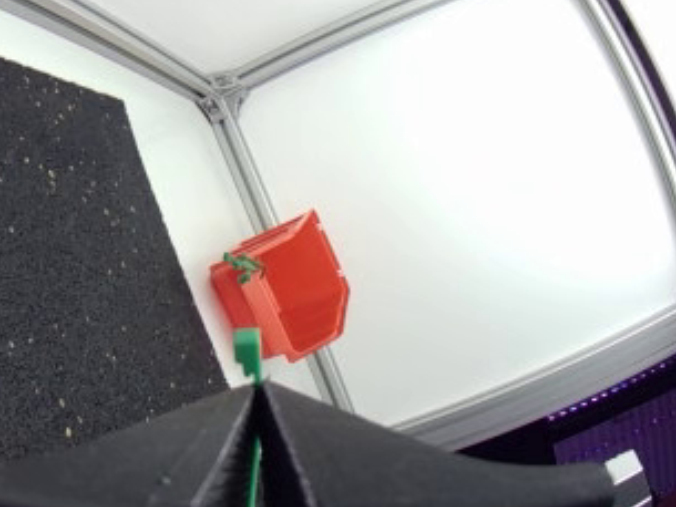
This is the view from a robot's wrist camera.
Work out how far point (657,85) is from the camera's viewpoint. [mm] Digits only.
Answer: 784
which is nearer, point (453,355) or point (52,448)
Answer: point (52,448)
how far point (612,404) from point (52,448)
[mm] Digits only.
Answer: 2910
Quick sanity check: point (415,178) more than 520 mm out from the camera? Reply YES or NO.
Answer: YES
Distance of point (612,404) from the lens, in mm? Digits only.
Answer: 2462
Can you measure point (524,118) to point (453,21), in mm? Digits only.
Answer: 218
